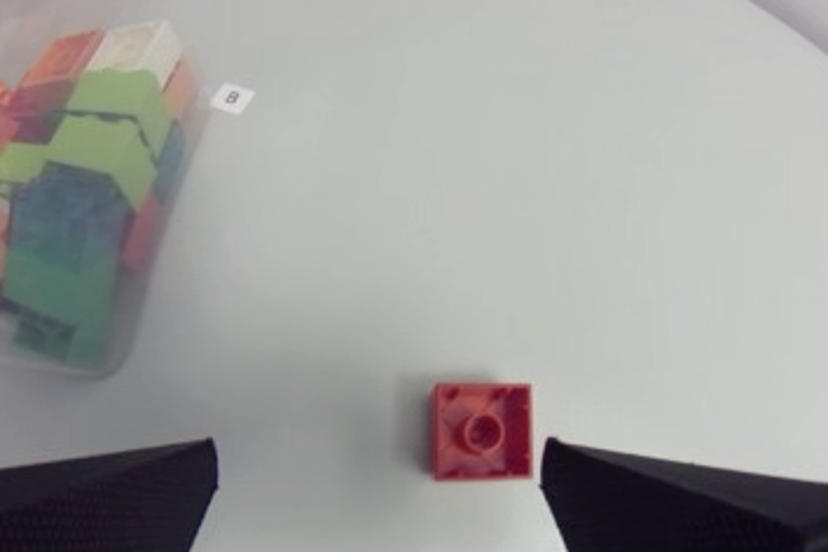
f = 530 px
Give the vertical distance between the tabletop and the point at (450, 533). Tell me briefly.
Its height is 0 millimeters.
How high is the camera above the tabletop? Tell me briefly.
It's 191 millimeters up.
